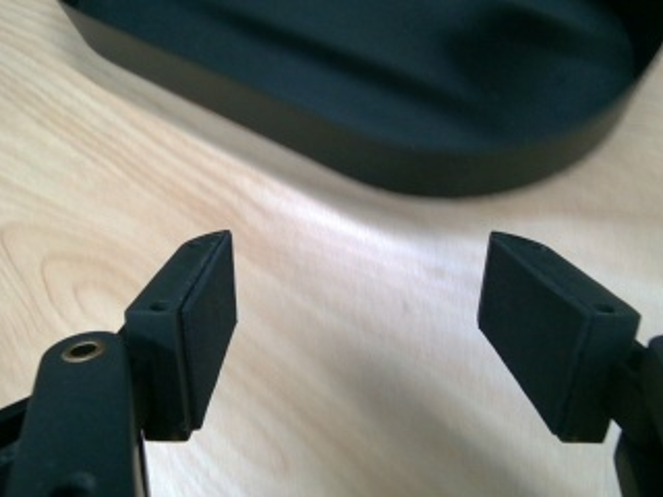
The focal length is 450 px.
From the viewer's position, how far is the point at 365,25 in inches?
8.27

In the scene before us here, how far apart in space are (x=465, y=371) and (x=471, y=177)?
0.06 metres

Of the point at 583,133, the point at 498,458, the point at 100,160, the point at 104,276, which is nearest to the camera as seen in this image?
the point at 498,458

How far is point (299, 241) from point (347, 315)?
0.110 feet

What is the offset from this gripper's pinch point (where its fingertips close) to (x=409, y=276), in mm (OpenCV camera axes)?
(20, 3, 41)

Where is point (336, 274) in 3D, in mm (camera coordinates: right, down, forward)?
(2, 9, 157)

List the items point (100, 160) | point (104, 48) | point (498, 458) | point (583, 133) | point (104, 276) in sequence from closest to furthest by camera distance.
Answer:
point (498, 458) → point (583, 133) → point (104, 276) → point (100, 160) → point (104, 48)

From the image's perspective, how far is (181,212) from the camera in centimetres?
17.7

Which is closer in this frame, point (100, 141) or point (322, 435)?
point (322, 435)

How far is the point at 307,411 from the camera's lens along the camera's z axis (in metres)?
0.14

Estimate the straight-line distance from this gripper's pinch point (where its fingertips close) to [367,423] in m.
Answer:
0.05

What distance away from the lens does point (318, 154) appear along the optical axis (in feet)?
0.56

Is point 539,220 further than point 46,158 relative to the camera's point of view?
No

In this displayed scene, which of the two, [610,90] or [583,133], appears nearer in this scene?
[583,133]

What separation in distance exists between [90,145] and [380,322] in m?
0.15

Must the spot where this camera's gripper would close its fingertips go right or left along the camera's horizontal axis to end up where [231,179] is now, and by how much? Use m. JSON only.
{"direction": "left", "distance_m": 0.047}

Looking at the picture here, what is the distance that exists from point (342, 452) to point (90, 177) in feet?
0.50

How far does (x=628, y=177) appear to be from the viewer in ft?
0.53

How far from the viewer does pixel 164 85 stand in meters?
0.21

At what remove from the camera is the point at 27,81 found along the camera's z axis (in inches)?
8.97

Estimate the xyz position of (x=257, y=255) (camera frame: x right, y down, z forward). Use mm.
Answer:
(-27, 3, 164)

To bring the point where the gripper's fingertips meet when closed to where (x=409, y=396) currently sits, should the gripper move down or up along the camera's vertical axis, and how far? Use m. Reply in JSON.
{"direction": "down", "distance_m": 0.038}

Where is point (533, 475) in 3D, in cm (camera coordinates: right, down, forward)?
(5.5, 6.2, 12.2)

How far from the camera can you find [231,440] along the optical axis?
13.6 cm

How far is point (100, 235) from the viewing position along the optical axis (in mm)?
177

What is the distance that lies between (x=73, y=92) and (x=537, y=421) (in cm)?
24.3
